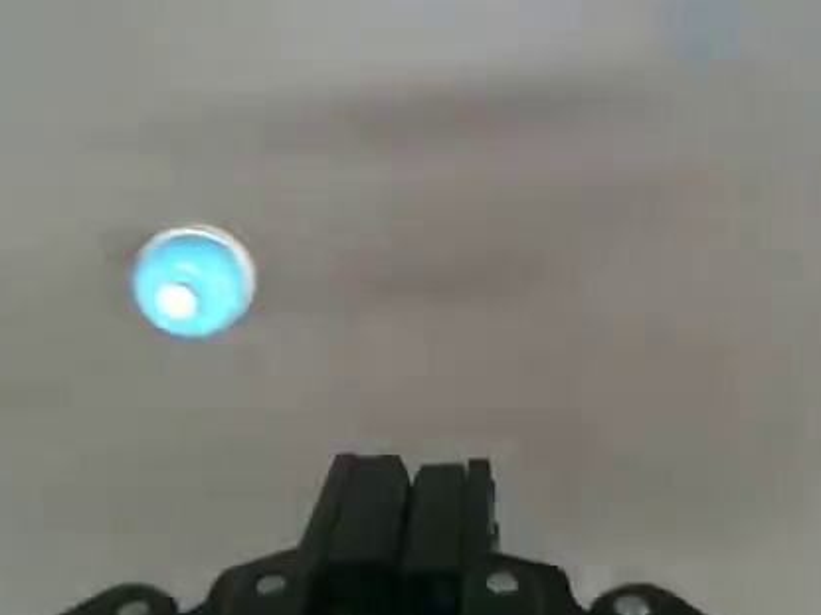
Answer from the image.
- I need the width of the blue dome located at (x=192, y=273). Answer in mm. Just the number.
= 64
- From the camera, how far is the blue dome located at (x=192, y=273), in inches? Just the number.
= 16.3
